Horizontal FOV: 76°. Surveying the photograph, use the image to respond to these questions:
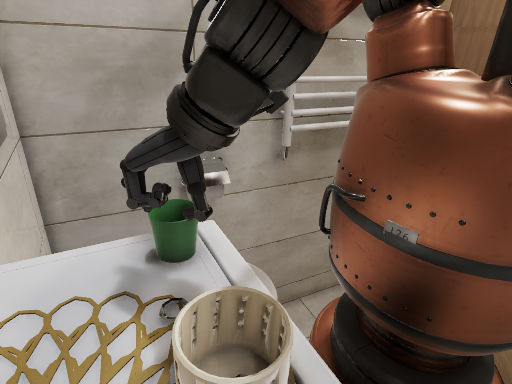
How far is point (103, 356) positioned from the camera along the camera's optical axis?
0.916ft

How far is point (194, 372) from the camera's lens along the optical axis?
19.2 centimetres

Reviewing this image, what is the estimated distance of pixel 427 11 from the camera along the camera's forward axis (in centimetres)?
48.5

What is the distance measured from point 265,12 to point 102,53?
740 mm

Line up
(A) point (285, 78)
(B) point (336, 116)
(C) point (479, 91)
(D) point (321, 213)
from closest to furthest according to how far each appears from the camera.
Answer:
(A) point (285, 78), (C) point (479, 91), (D) point (321, 213), (B) point (336, 116)

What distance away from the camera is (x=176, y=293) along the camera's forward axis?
0.353 m

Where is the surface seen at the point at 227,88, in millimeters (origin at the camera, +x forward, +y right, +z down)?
(237, -21, -75)

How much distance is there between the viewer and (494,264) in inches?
14.98

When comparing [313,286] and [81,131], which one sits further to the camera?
[313,286]

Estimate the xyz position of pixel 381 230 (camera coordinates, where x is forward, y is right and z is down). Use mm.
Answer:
(447, 172, 53)

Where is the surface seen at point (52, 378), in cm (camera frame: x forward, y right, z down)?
(26.1, -16.3, 14.9)

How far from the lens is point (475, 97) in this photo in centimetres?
36.8

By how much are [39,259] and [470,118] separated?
523 millimetres

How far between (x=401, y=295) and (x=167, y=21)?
0.812m

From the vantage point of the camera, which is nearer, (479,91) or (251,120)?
(479,91)

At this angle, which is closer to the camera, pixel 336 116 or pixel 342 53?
pixel 342 53

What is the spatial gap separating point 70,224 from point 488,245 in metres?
0.968

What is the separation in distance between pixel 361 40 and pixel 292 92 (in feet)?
1.136

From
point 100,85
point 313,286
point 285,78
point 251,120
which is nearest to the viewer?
point 285,78

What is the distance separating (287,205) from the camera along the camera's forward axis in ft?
4.167

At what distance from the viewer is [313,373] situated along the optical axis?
27.5cm

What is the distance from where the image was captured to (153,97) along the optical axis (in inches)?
35.06

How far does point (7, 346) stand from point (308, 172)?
3.515ft
